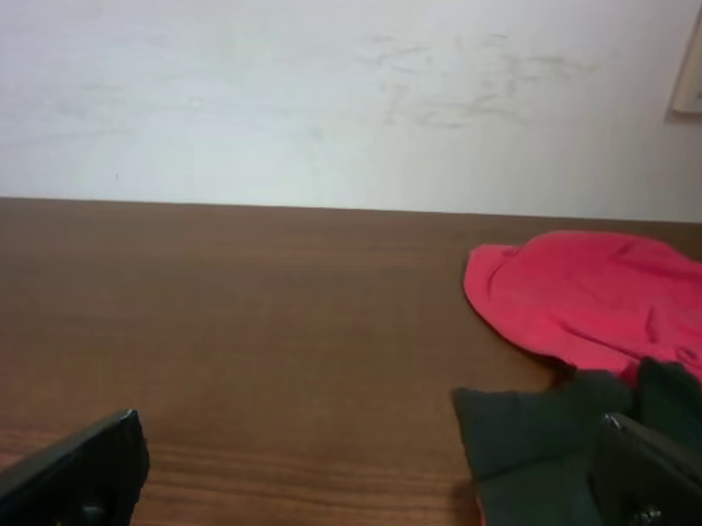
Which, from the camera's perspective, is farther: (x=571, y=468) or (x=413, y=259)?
(x=413, y=259)

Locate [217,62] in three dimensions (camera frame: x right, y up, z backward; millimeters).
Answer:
(-157, 237, -562)

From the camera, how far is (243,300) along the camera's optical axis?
44.2 centimetres

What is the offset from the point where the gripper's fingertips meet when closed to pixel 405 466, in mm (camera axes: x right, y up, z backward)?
(30, -88, -190)

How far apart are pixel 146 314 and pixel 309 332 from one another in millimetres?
147

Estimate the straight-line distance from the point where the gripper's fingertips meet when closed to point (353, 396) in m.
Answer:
0.249

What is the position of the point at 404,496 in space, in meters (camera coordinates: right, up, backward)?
(0.031, -0.132, -0.267)

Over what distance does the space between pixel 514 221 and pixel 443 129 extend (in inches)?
5.83

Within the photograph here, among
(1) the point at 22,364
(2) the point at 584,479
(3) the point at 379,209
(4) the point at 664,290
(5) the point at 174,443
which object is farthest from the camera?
(3) the point at 379,209

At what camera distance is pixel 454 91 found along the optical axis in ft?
1.834

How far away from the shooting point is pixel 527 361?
0.367 meters

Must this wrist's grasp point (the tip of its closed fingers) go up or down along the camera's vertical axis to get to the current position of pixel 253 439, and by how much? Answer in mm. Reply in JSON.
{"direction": "down", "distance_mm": 77}

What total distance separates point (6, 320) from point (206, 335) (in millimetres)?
178

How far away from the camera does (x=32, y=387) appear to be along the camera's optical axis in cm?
34.4

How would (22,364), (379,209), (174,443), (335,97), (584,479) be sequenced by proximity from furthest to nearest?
(379,209), (335,97), (22,364), (174,443), (584,479)

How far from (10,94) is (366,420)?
0.599m

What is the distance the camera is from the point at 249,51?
0.554m

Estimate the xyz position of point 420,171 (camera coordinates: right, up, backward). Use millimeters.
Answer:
(90, 118, -610)

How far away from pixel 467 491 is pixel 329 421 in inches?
3.81

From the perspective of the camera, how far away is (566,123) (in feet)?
1.863

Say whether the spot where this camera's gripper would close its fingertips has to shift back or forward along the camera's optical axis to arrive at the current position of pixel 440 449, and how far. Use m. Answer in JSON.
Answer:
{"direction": "forward", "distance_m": 0.200}

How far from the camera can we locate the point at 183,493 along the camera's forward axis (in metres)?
0.271

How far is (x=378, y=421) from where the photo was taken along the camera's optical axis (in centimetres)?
31.6

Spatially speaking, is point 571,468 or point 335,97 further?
point 335,97

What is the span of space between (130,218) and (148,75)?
17.5cm

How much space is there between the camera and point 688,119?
0.556 m

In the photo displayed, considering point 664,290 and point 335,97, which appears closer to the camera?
point 664,290
